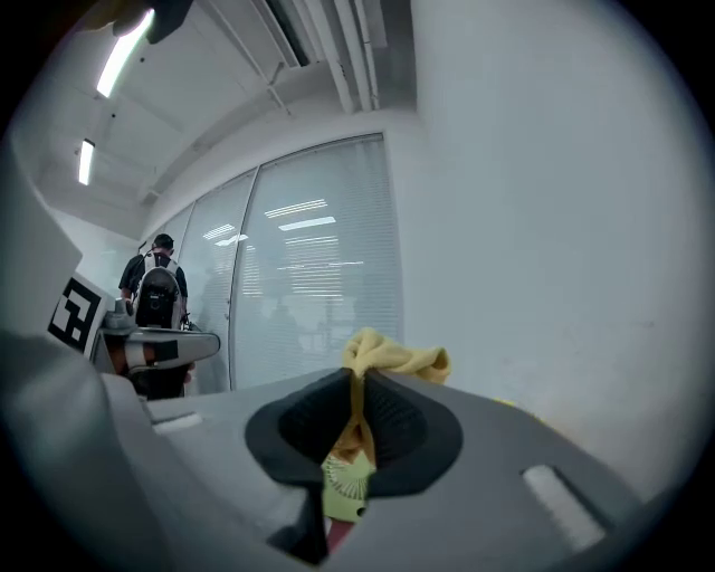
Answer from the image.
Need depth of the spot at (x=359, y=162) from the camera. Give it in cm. 98.3 cm.
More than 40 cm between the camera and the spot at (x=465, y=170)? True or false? True.
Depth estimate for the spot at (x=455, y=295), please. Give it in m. 0.675 m.
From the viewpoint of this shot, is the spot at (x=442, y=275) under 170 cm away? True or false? True.
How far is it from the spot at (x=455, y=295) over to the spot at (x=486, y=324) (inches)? 9.7 in.
